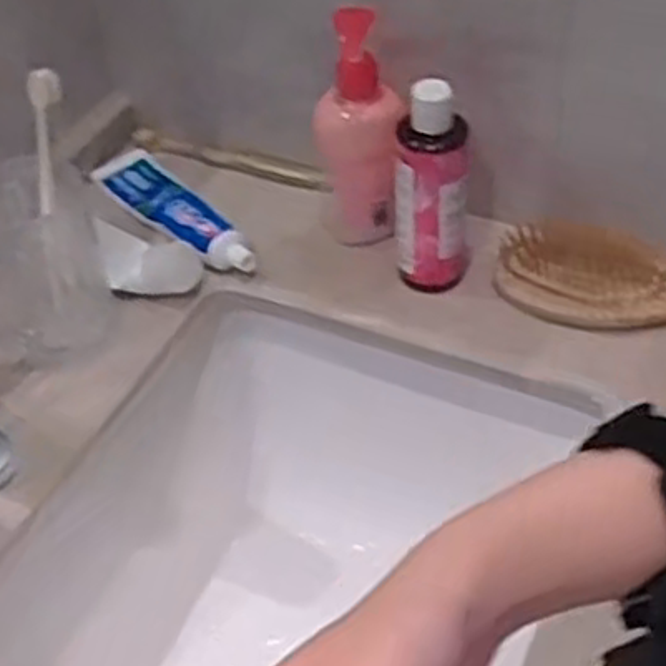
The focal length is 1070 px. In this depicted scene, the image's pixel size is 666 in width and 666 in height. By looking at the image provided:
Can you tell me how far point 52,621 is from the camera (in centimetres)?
81.0

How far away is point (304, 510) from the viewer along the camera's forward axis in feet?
2.787

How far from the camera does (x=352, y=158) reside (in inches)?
32.02

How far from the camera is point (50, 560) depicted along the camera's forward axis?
819 millimetres

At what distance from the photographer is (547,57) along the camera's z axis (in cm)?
73.4

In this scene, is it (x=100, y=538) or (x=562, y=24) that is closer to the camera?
(x=562, y=24)

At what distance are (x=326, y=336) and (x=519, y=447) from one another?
167mm

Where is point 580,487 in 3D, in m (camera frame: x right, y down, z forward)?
(0.078, 0.048, 0.337)

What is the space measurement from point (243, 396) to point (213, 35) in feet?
0.985

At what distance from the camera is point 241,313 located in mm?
819

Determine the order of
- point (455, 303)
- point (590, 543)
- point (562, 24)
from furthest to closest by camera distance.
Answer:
point (455, 303), point (562, 24), point (590, 543)

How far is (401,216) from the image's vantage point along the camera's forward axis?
769 mm

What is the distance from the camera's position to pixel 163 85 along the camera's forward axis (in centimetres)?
93.7

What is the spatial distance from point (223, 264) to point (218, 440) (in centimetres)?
13.9

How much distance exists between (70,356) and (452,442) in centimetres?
29.2

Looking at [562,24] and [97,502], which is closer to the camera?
[562,24]

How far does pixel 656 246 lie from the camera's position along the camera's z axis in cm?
77.8

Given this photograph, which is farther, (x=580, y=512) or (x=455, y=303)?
(x=455, y=303)

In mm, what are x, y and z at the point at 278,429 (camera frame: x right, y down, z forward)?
(-43, 75, 846)

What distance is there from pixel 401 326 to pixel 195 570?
0.821ft

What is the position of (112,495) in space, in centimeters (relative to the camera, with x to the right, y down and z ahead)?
(-17.0, 12.5, 83.7)

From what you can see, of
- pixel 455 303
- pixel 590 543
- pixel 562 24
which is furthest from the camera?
pixel 455 303

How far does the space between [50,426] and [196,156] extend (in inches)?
12.30
